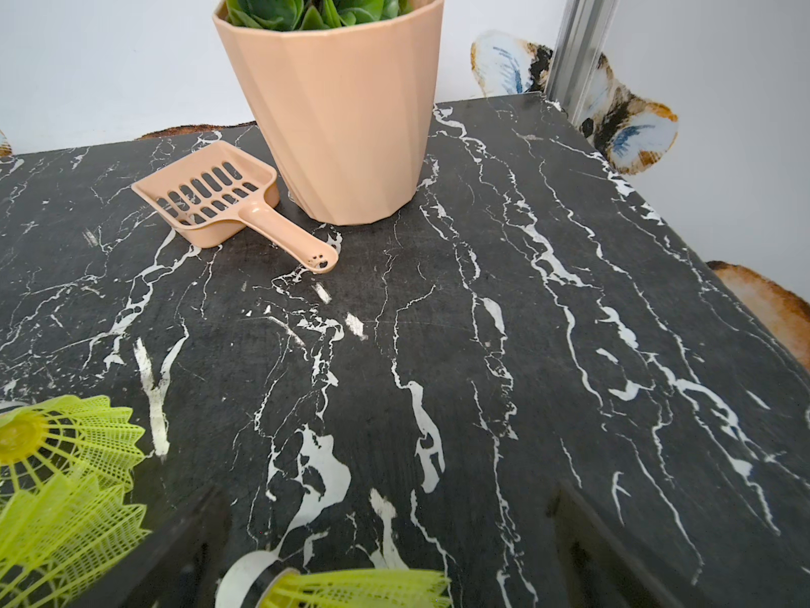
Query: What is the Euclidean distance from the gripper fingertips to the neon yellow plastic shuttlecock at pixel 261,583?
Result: 66 millimeters
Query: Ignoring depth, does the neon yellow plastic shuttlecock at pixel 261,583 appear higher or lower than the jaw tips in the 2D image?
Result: lower
